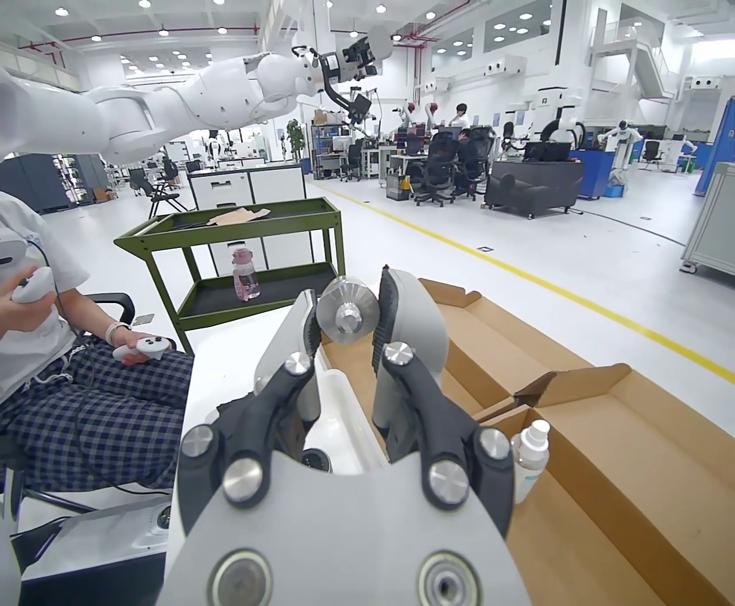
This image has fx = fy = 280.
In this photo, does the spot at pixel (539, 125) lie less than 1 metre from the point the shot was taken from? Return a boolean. False
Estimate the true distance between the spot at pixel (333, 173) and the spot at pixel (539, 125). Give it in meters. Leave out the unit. 4.22
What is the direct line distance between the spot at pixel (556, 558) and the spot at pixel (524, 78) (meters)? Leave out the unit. 6.22
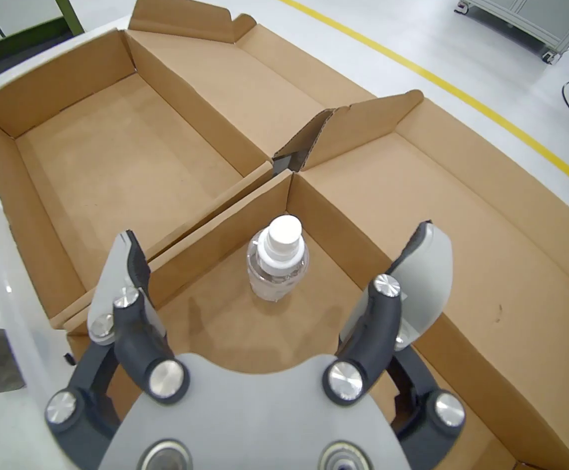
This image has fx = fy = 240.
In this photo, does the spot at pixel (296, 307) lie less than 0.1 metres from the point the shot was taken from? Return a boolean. False
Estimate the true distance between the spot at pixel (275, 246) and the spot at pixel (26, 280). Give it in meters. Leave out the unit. 0.18
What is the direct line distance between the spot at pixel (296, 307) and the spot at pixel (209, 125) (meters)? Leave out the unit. 0.22
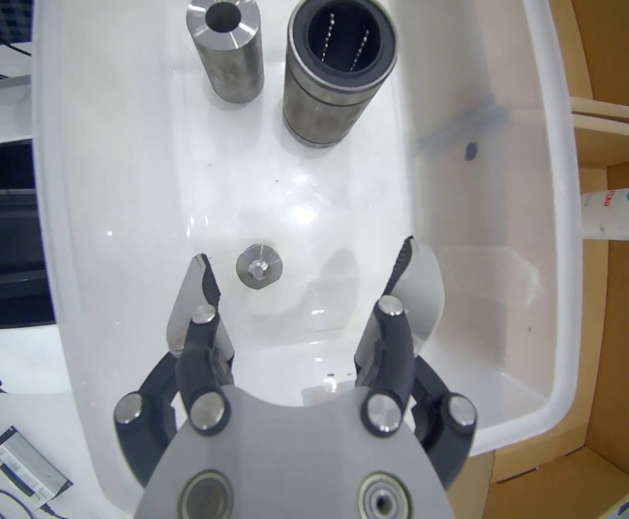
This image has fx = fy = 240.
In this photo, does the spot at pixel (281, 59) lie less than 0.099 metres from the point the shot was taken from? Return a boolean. False
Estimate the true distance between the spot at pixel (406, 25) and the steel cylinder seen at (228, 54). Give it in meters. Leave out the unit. 0.13
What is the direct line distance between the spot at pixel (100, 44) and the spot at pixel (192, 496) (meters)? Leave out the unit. 0.18
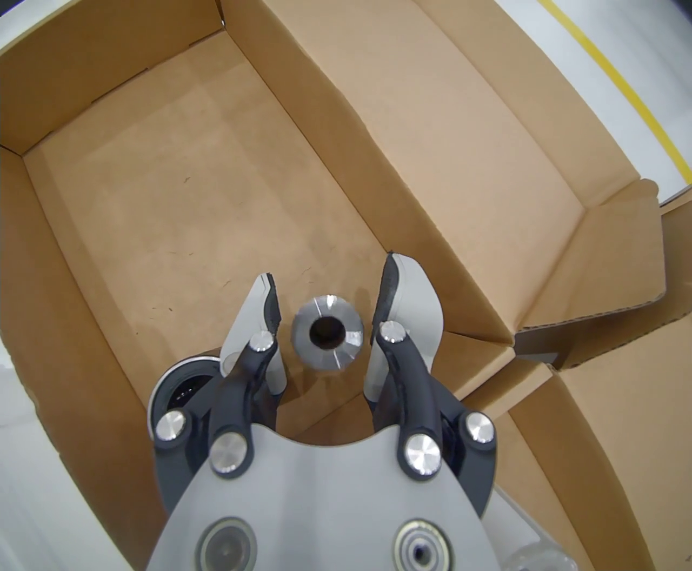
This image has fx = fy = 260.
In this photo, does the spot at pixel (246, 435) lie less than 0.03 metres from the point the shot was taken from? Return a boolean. False
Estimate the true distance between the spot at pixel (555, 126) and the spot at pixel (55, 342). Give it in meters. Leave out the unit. 0.42
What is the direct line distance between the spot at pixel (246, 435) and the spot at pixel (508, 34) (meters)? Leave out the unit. 0.37
